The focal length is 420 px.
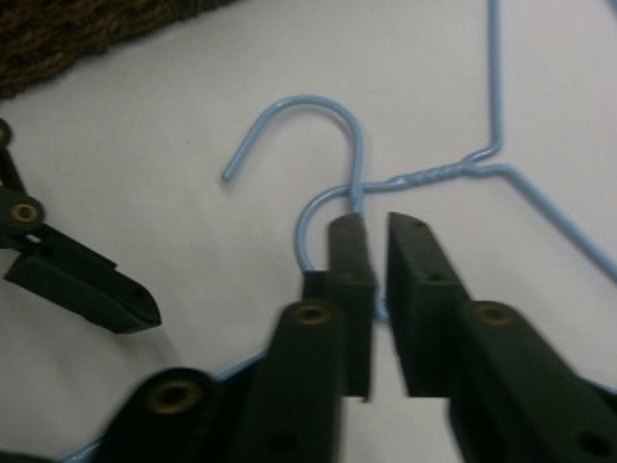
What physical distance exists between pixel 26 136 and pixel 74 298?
0.109m

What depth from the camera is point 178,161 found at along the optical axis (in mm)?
191

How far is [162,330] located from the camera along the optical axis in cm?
16.7

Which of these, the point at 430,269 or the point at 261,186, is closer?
the point at 430,269

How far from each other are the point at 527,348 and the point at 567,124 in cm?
17.5

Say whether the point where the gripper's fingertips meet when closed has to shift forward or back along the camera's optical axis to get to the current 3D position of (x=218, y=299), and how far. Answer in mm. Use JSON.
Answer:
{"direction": "forward", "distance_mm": 59}

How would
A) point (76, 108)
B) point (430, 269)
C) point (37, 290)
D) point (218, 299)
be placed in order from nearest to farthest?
point (430, 269), point (37, 290), point (218, 299), point (76, 108)

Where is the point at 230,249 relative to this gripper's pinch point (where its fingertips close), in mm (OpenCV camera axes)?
(-49, 1, 65)

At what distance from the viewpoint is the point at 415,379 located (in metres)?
0.075

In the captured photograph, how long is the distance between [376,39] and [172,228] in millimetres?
136

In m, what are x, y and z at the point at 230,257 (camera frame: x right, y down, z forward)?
(-0.032, 0.011, 0.176)

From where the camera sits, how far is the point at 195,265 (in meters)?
0.175

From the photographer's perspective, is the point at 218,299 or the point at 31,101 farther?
the point at 31,101

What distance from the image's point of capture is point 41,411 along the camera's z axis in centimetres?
15.9

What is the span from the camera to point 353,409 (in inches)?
6.08

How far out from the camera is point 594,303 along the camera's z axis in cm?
16.3

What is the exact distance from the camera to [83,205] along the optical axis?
18.5 cm

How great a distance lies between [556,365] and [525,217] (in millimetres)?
139

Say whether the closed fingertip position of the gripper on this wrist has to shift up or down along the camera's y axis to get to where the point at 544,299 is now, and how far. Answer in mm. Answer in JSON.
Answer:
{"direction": "down", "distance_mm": 22}

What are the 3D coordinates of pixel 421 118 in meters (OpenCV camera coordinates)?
(0.053, -0.053, 0.194)

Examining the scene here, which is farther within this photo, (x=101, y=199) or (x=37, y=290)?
(x=101, y=199)

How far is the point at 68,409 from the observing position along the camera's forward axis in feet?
0.522

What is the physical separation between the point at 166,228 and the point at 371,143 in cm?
9.7

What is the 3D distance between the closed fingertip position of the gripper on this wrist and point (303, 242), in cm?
6.7

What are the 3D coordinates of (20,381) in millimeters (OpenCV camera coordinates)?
(-107, 56, 163)

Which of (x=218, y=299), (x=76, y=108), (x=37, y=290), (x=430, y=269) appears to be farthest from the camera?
(x=76, y=108)

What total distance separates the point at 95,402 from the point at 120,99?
13.3cm
